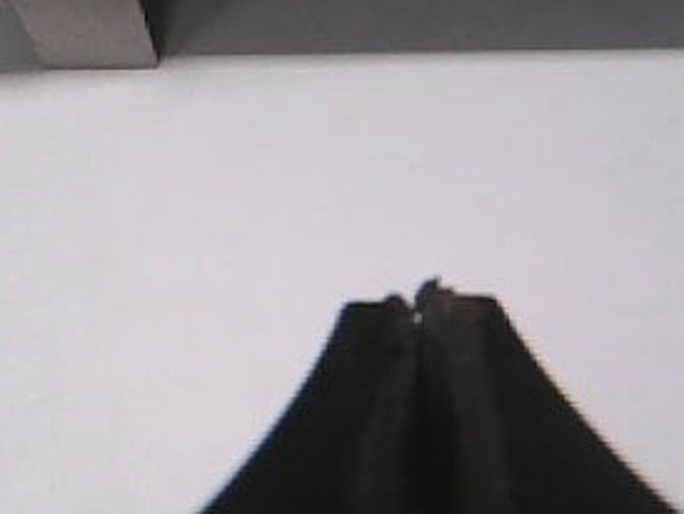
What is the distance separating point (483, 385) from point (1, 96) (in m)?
0.285

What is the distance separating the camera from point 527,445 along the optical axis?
0.089 metres

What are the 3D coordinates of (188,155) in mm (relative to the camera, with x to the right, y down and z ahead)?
(-44, -29, 353)

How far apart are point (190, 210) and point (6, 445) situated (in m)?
0.077

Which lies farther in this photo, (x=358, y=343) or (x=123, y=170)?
(x=123, y=170)

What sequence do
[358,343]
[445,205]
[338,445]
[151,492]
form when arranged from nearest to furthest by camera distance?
1. [338,445]
2. [358,343]
3. [151,492]
4. [445,205]

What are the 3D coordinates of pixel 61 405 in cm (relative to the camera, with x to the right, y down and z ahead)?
(-7.3, 3.8, 33.3)

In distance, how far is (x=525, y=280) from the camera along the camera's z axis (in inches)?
13.50

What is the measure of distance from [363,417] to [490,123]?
26.6cm

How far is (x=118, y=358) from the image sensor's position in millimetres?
337

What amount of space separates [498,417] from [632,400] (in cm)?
25.0

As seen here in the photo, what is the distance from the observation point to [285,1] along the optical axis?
0.366 m

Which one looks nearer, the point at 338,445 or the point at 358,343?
the point at 338,445

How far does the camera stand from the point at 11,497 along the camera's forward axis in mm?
327

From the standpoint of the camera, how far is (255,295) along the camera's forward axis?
342 millimetres

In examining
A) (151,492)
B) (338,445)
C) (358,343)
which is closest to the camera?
(338,445)

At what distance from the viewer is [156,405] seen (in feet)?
1.094

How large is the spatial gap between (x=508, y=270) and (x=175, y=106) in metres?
0.107

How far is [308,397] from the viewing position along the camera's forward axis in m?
0.103

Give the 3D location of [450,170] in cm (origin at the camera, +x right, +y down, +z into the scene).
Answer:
(3.1, -2.5, 35.2)

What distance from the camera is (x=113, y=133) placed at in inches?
13.94

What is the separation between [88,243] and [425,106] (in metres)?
0.103

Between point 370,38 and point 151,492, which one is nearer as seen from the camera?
point 151,492
